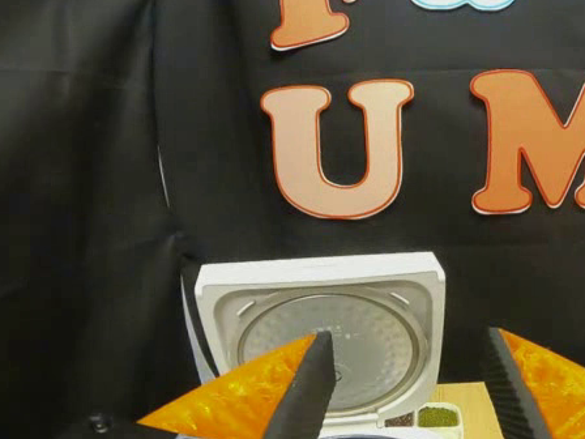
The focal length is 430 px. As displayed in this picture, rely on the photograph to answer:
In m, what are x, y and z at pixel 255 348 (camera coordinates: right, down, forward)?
(-0.045, 0.150, 0.417)

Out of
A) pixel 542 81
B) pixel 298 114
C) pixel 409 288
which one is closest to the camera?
pixel 409 288

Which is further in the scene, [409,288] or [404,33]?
[404,33]

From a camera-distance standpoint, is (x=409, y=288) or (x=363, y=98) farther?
(x=363, y=98)

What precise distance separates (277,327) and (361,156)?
527mm

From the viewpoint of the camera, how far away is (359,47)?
79.9cm

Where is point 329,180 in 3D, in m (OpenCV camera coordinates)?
(0.077, -0.091, 0.867)

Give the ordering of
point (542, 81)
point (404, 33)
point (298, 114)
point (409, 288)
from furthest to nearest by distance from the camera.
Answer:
point (298, 114) → point (404, 33) → point (542, 81) → point (409, 288)

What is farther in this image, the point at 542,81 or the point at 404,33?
the point at 404,33

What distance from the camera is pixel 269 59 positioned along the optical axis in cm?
87.2

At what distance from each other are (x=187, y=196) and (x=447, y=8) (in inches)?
29.94

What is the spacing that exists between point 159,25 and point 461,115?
0.773 metres

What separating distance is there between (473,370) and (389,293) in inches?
23.17

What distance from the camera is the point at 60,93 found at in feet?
2.179

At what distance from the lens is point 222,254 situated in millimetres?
1008

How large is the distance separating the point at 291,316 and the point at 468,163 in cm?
53.9

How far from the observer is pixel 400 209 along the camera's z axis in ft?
2.687

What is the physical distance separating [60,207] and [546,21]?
1.036 metres

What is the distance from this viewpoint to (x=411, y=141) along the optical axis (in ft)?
2.581

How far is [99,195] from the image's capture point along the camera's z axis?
2.601ft

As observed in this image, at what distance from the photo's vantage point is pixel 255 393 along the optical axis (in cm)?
11.6

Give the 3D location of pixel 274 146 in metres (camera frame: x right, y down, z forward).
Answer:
(-0.042, -0.177, 0.903)

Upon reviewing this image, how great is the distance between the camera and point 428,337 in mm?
390
